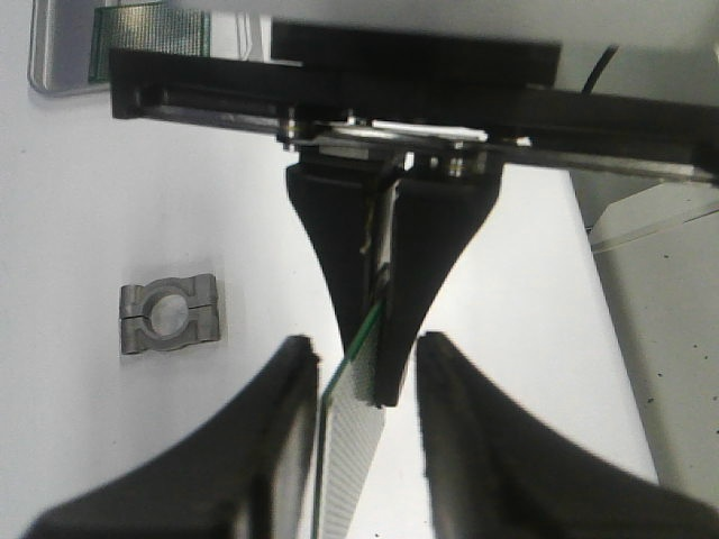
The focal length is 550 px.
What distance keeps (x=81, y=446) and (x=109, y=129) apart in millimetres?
192

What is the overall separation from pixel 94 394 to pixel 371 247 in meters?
0.241

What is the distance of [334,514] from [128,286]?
0.742 ft

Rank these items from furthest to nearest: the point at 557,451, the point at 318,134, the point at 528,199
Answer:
the point at 528,199 > the point at 318,134 > the point at 557,451

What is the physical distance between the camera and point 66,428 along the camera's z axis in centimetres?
30.2

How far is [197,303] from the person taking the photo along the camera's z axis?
30.7 centimetres

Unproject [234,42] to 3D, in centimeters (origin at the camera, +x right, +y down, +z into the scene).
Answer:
(-8.4, -13.5, 37.0)

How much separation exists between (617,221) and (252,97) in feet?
2.771

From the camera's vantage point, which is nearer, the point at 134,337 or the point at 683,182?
the point at 683,182

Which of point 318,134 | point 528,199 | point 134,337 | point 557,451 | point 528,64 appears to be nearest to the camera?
point 557,451

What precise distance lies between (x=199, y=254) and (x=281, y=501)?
0.857ft

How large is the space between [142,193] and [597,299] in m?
0.276

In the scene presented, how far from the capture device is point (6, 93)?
36.8 centimetres

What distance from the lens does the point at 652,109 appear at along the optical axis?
0.115 meters

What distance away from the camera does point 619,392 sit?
293mm

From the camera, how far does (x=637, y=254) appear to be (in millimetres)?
722

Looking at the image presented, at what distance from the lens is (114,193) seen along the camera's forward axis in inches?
13.49

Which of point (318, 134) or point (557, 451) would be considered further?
point (318, 134)

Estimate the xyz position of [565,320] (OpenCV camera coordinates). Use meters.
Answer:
(0.113, 0.042, 0.306)

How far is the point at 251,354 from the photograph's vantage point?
0.309 metres

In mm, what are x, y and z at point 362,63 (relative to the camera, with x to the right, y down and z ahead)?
(0, -37, 114)

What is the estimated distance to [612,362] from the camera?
0.298m

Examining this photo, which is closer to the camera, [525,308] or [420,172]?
[420,172]
